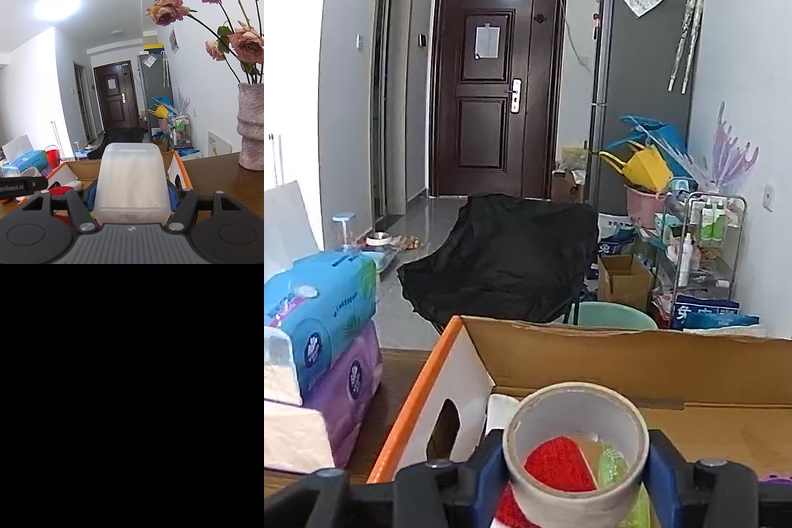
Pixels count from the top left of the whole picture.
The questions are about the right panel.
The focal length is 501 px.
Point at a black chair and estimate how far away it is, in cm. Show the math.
Location: (507, 254)
Edges: (397, 270), (597, 249)
Size in pixels = √((597 - 397)² + (270 - 249)²) = 201 px
Real size ≈ 61.8 cm
Distance from the camera = focal length · real size / size in pixels = 501 · 61.8 / 201 = 154.0 cm
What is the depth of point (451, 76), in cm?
408.8
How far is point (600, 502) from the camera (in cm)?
12.4
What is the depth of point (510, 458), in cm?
12.9
